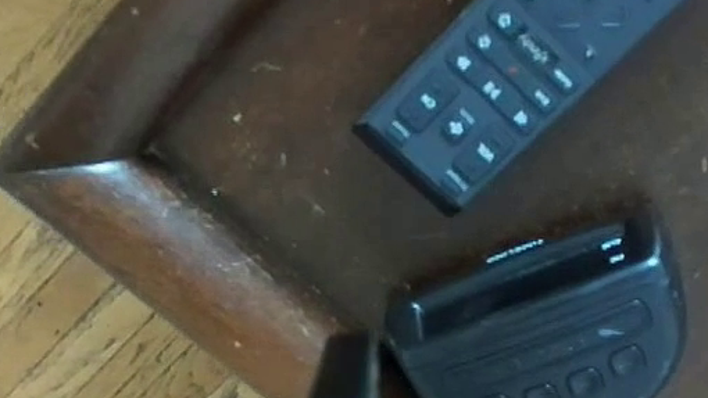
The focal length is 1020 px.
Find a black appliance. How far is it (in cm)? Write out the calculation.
Position in the image: (532, 350)
Edges: (417, 396), (682, 291)
Size in the image = √((682 - 417)² + (396 - 291)²) = 285 px
Real size ≈ 9.2 cm
Depth = focal length × real size / size in the image = 1020 × 9.2 / 285 = 32.9 cm
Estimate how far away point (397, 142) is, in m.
0.326
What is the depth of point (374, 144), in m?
0.335
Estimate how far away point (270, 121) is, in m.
0.340
